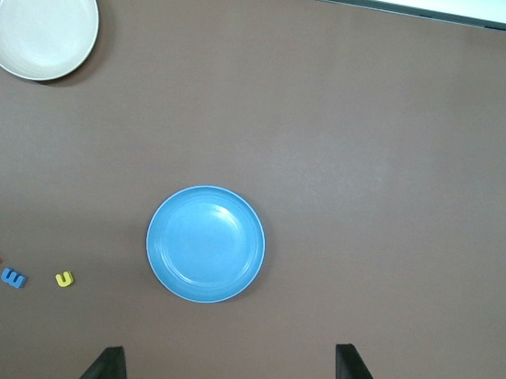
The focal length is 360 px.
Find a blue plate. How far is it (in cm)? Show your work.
Location: (204, 235)
Edges: (146, 244), (264, 244)
Apparent size = 264 - 146 = 118 px
True size ~ 19.7 cm
Distance = focal length * true size / apparent size = 360 * 19.7 / 118 = 60.1 cm
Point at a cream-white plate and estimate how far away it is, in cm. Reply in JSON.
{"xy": [39, 39], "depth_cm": 59.3}
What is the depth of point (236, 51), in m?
0.600
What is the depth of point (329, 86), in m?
0.603
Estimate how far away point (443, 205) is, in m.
0.614
